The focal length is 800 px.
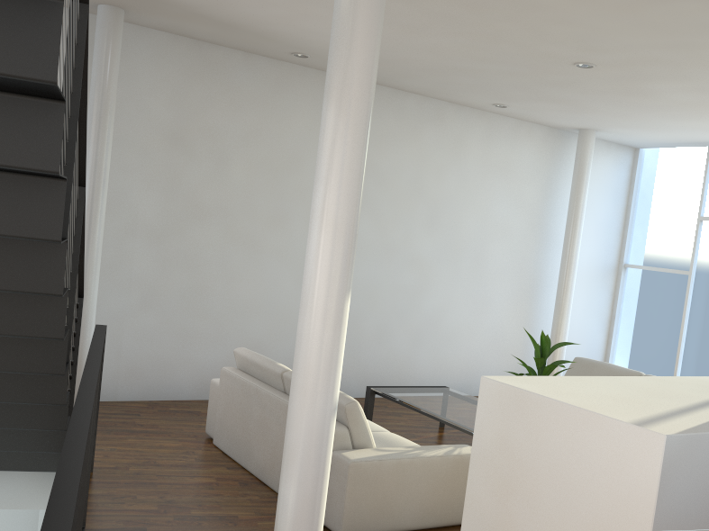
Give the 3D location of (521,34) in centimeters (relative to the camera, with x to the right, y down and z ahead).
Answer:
(87, -120, 418)

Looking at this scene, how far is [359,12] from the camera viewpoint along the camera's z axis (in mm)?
2286

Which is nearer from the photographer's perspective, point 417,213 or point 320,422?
point 320,422

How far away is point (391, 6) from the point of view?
398 cm

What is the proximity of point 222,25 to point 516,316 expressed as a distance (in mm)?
3656

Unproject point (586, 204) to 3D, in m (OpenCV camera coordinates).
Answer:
(2.02, -0.53, 6.93)

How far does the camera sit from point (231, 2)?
428 centimetres

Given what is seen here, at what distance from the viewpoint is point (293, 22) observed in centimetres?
452

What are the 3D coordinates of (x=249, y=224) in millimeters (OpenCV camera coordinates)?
(-735, -285, 5613)

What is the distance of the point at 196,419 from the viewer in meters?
5.00

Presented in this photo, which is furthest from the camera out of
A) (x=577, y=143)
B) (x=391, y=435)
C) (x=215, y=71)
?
(x=577, y=143)

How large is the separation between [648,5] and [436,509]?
2.39 m

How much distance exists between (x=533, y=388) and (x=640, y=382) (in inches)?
26.2

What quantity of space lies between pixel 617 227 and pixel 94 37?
499 cm

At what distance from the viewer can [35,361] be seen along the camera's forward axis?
2764mm

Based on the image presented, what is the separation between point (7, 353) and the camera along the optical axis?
274 cm

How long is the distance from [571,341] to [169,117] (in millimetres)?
4248

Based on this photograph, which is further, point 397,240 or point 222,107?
point 397,240

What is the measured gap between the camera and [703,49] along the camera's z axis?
4027mm

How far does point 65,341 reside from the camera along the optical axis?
9.14ft

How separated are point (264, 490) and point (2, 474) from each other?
129cm

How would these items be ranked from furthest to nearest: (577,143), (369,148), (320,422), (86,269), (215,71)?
(577,143) > (369,148) > (215,71) > (86,269) > (320,422)

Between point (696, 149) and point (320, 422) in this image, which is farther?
point (696, 149)
